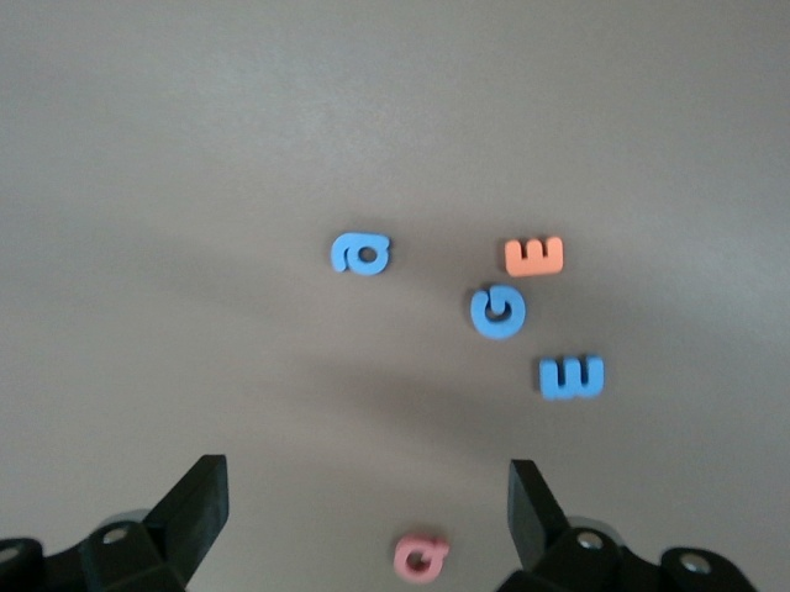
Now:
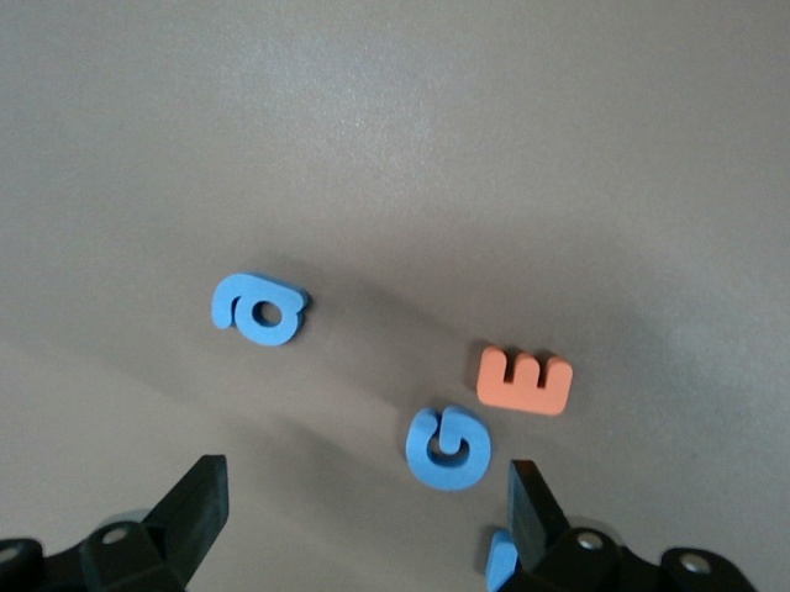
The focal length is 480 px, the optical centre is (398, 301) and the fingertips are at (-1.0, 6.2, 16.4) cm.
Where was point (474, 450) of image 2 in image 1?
[514, 308]
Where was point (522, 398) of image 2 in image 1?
[536, 267]
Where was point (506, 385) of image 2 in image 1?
[524, 261]
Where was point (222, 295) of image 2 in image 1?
[337, 249]
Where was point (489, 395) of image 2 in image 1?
[515, 270]
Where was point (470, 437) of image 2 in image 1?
[510, 299]
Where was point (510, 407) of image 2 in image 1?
[530, 274]
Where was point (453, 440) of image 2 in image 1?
[500, 304]
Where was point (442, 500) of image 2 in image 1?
[501, 345]
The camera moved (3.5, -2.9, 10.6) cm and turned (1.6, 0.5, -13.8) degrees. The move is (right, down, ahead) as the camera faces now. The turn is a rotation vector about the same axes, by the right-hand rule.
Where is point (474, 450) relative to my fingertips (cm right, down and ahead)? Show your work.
Match in image 1: (514, 308)
Lens distortion: small
With the camera's turn undone = (514, 308) rotated by (-1.6, -0.5, 13.8) degrees = (503, 348)
Disparity in y = 348 - 450 = -102 px
Pixels from centre = 348 - 301 = 47 px
Depth = (focal length · move down - pixels from centre · move ahead) / disparity = (480 · (-2.9) - 47 · 10.6) / (-102) = (-1392 - 498.2) / (-102) = -1890.2 / (-102) = 18.5 cm
Right of the camera = (x - centre x) · depth / focal length = (474 - 398) · 18.5 / 480 = 2.9 cm
Down from the camera = (y - centre y) · depth / focal length = (450 - 301) · 18.5 / 480 = 5.7 cm
Offset = (right, down, depth) - fingertips = (2.9, 5.7, 18.5) - (-1.0, 6.2, 16.4) = (3.9, -0.5, 2.1) cm
Between the fingers? no
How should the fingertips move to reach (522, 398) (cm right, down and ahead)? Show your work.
Match in image 1: (536, 267)
Lens distortion: small
With the camera's turn undone = (536, 267) rotated by (-1.6, -0.5, 13.8) degrees = (534, 314)
Disparity in y = 314 - 398 = -84 px
Pixels from centre = 314 - 301 = 13 px
Depth = (focal length · move down - pixels from centre · move ahead) / disparity = (480 · (-2.9) - 13 · 10.6) / (-84) = (-1392 - 137.8) / (-84) = -1529.8 / (-84) = 18.2 cm
Right of the camera = (x - centre x) · depth / focal length = (522 - 398) · 18.2 / 480 = 4.7 cm
Down from the camera = (y - centre y) · depth / focal length = (398 - 301) · 18.2 / 480 = 3.7 cm
Offset = (right, down, depth) - fingertips = (4.7, 3.7, 18.2) - (-1.0, 6.2, 16.4) = (5.7, -2.5, 1.8) cm
Between the fingers? no
